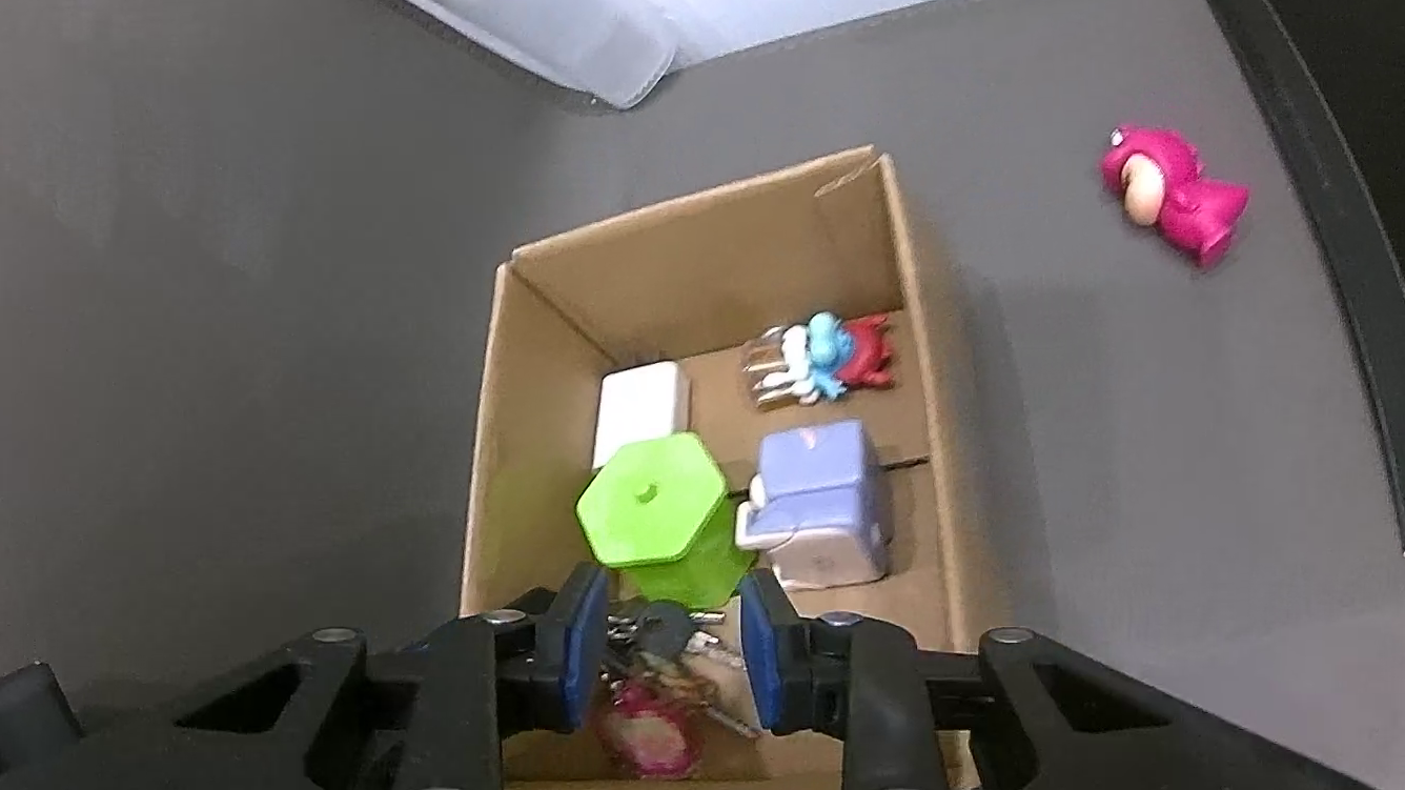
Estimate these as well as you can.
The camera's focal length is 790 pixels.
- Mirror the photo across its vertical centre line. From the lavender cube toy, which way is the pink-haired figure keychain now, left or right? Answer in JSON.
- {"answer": "left"}
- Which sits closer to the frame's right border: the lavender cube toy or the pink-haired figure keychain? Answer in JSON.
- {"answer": "the pink-haired figure keychain"}
